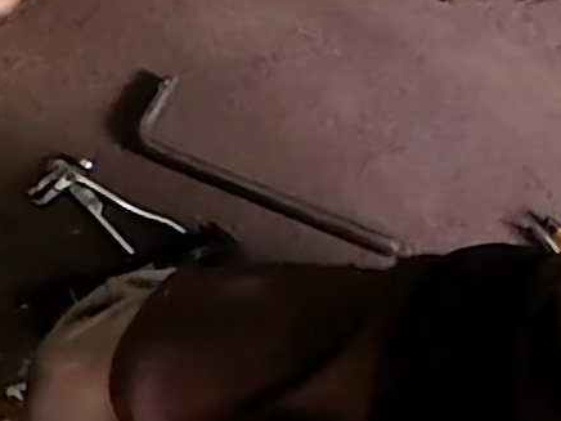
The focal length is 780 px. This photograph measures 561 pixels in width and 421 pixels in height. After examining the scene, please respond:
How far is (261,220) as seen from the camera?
1.030 meters

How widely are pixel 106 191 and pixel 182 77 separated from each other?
208 mm

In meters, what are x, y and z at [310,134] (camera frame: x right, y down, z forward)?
(0.042, -0.105, 1.092)

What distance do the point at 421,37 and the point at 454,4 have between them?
136 mm

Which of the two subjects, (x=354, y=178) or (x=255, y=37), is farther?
(x=255, y=37)

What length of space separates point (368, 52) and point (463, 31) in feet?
0.512

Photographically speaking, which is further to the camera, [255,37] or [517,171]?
[255,37]

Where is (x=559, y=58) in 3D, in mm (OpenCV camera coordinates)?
(415, -226, 1195)

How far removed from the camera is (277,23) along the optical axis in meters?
1.222

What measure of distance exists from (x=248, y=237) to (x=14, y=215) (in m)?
0.319

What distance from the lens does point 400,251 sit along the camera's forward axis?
1011 millimetres

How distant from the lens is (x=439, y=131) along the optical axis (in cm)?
110.7

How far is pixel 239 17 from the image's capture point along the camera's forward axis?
47.89 inches

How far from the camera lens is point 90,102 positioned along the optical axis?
1121 mm

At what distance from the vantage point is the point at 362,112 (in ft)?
3.635

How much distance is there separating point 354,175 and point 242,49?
29.1 cm

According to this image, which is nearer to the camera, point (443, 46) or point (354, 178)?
point (354, 178)

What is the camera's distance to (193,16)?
1.197 meters

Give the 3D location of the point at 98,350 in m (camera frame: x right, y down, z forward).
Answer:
(-0.156, 0.120, 0.661)

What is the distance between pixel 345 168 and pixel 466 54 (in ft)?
0.871

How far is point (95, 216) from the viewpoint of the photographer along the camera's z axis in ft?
3.402
